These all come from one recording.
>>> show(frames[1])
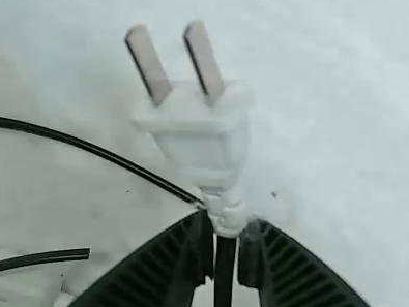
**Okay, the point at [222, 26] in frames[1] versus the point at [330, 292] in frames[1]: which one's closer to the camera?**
The point at [330, 292] in frames[1]

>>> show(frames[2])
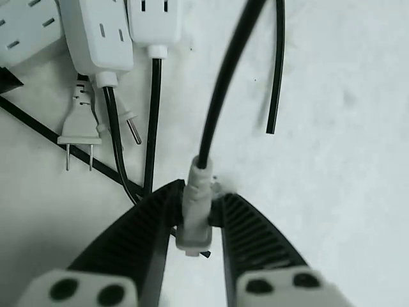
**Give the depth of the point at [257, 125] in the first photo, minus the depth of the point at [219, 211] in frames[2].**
4.7cm

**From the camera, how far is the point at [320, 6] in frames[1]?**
About 14.9cm

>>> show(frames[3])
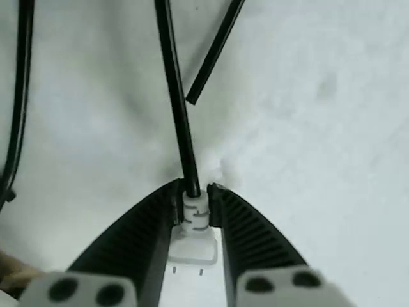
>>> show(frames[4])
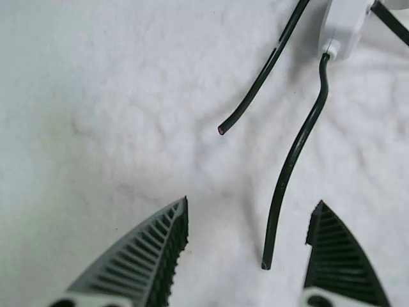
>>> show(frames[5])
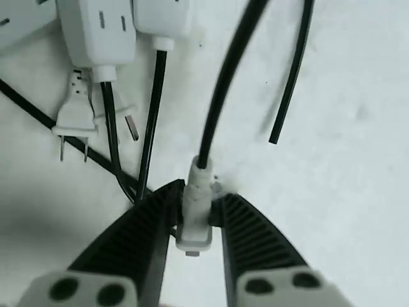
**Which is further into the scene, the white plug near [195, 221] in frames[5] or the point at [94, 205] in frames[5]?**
The point at [94, 205] in frames[5]

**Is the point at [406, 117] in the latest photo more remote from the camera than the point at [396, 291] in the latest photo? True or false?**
False

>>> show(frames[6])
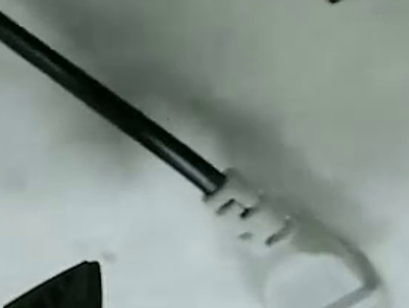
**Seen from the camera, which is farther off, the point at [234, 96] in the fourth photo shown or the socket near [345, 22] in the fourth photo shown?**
The point at [234, 96] in the fourth photo shown

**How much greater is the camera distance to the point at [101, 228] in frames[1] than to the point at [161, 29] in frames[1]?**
About 3.7cm

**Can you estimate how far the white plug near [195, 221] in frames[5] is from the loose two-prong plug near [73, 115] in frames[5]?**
About 9.0cm

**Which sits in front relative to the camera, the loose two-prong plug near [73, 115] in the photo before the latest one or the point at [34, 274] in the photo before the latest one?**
The loose two-prong plug near [73, 115] in the photo before the latest one

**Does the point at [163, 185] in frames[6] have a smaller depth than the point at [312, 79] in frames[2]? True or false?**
True

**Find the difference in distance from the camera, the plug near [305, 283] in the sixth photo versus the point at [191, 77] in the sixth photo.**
About 2.3cm

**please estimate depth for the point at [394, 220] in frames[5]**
About 19.8cm

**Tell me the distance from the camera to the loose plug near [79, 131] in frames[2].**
About 16.5cm

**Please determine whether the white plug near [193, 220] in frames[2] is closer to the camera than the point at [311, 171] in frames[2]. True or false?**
True

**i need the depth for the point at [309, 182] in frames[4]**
About 14.8cm

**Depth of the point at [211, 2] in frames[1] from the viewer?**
About 15.6cm

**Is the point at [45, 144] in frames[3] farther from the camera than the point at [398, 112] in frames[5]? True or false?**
False

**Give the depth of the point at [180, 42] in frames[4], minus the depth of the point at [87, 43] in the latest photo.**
4.2cm

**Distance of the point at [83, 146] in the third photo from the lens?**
About 13.9cm

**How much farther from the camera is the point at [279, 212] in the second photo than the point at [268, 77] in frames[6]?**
5.9cm

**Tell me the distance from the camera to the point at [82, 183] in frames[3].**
About 14.8cm

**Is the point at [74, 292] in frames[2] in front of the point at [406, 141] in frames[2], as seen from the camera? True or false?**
True

